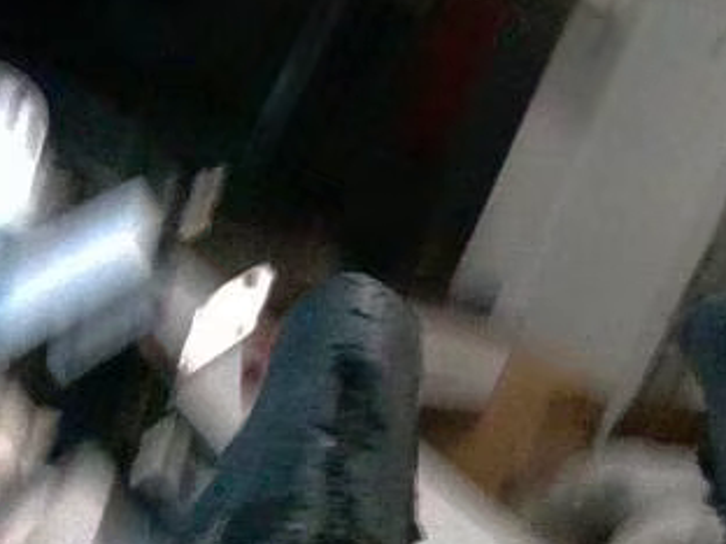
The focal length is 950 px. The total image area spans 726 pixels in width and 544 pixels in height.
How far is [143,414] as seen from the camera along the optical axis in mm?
340

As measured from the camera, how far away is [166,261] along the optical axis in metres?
0.332

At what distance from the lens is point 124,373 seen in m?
0.334

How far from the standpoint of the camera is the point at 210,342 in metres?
0.342

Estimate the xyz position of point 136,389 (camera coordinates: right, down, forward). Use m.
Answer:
(-0.077, 0.040, 0.337)

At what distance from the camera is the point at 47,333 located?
32.1cm

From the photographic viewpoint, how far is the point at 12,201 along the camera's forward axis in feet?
1.103

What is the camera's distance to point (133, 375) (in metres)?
0.335

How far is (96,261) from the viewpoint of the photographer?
0.318 m

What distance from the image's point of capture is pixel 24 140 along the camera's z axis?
35.1 cm
